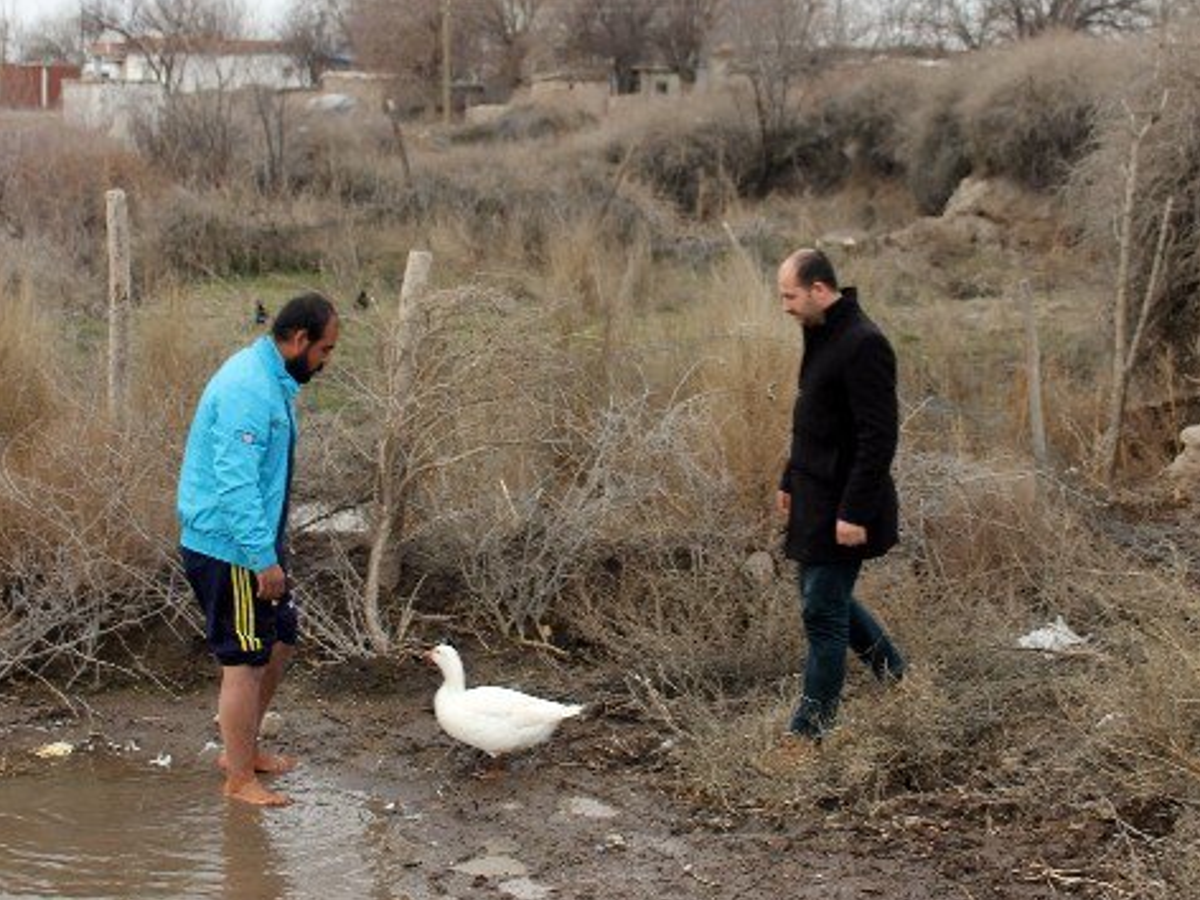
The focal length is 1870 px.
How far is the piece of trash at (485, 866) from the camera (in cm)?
639.1
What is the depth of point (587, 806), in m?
6.955
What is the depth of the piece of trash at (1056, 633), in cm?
834.4
